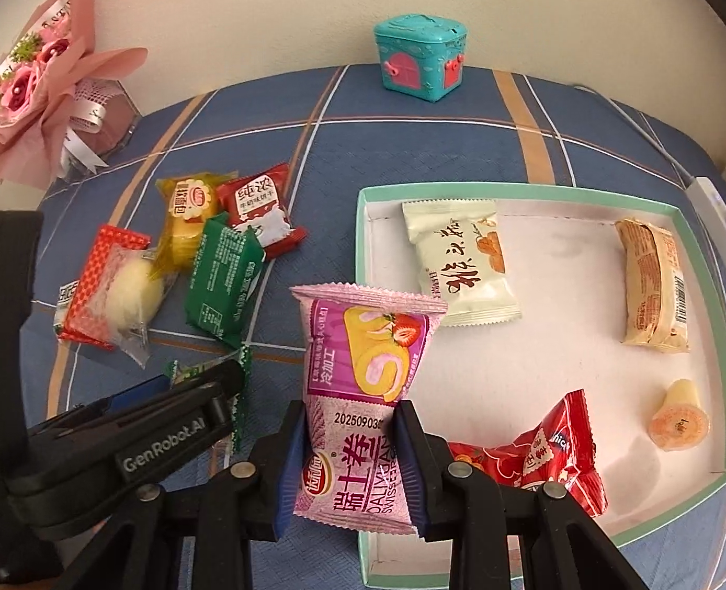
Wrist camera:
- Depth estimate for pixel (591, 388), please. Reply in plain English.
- Pixel (591, 388) appears at a camera distance of 6.3 in.
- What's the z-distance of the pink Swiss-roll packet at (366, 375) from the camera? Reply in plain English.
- Seen from the camera, the pink Swiss-roll packet at (366, 375) lies at a depth of 4.5 in.
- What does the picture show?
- A black robot gripper holds a pink snack packet over a table with a blue striped cloth, a green-rimmed white tray and other wrapped snacks.
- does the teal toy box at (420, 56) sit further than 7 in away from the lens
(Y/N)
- Y
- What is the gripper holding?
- It is holding a pink and purple Swiss-roll packet.
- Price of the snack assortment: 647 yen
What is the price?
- 647 yen
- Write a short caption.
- A robot gripper sorts wrapped snacks on a blue tablecloth.
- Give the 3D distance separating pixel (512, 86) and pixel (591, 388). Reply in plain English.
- Pixel (591, 388) lies at a distance from pixel (512, 86) of about 13.8 in.
